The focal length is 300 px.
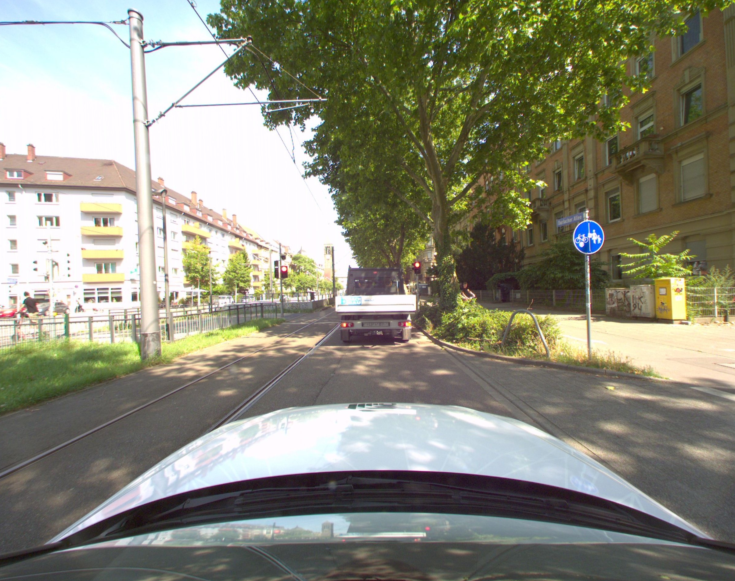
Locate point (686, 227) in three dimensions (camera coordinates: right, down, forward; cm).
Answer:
(1542, -302, 1426)

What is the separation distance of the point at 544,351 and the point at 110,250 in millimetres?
47399

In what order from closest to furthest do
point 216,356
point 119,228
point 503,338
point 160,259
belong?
point 503,338
point 216,356
point 119,228
point 160,259

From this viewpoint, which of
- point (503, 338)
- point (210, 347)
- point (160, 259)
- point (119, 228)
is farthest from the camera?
point (160, 259)

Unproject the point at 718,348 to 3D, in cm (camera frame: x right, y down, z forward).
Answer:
(716, 117, 601)

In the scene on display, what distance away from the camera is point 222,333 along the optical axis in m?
10.00

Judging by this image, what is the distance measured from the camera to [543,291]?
1758cm

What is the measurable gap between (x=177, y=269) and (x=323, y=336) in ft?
158

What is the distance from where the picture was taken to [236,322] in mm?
12858

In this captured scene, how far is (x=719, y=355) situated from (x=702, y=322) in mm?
4372

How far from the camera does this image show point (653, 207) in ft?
52.7

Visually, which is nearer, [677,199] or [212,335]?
[212,335]

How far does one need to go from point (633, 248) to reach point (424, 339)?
16.5 metres

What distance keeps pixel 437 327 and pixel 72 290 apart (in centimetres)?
4690

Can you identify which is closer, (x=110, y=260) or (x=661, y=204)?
(x=661, y=204)

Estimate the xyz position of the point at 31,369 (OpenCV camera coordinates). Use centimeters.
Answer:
(-651, 152, 576)

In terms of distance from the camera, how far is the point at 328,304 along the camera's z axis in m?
30.5

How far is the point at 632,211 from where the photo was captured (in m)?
17.2

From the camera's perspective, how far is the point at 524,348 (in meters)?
6.16

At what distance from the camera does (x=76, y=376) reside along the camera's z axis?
5518mm

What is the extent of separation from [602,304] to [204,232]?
58.9m

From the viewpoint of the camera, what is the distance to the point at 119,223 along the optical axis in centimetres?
3761

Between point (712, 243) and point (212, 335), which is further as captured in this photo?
point (712, 243)
